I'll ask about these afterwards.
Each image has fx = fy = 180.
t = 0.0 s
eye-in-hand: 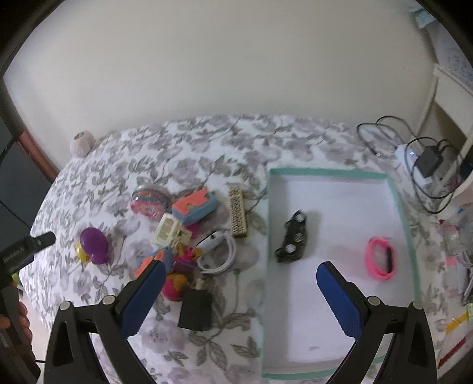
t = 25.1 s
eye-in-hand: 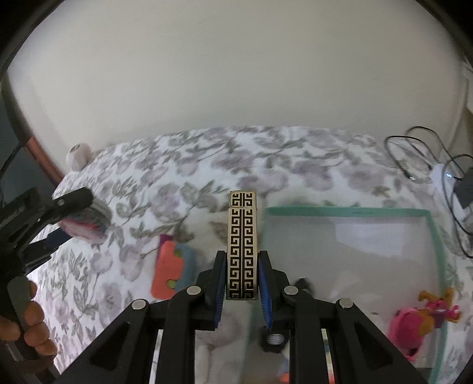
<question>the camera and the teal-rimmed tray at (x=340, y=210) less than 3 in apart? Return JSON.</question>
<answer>{"estimate": false}</answer>
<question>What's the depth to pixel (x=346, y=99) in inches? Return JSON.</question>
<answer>{"estimate_in": 11.1}</answer>
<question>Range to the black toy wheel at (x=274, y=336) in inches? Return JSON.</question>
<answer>{"estimate_in": 4.6}</answer>
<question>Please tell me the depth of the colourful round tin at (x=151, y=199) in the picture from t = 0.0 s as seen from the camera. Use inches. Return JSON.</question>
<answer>{"estimate_in": 10.1}</answer>
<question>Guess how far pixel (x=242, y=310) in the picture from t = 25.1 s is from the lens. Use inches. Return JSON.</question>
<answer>{"estimate_in": 6.6}</answer>
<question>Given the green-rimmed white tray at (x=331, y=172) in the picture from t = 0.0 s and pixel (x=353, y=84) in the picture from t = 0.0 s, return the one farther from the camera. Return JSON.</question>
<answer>{"estimate": "pixel (x=353, y=84) in the picture from t = 0.0 s"}</answer>
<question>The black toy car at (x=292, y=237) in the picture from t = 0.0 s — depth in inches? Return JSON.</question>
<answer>{"estimate_in": 8.6}</answer>
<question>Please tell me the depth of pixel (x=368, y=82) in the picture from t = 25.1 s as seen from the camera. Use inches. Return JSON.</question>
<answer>{"estimate_in": 9.1}</answer>
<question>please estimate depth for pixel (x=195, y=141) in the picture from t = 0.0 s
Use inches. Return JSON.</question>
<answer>{"estimate_in": 15.9}</answer>
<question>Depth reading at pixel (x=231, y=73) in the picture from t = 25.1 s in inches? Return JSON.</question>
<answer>{"estimate_in": 11.9}</answer>
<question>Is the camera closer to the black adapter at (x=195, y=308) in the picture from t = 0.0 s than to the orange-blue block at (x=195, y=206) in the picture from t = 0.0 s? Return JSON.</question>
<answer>{"estimate": true}</answer>
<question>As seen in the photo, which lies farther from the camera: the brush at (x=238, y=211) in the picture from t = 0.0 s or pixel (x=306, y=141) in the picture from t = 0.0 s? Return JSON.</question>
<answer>{"estimate": "pixel (x=306, y=141) in the picture from t = 0.0 s"}</answer>
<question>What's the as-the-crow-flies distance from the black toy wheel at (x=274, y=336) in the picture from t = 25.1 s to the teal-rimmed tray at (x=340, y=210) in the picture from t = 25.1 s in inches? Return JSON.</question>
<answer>{"estimate_in": 5.8}</answer>
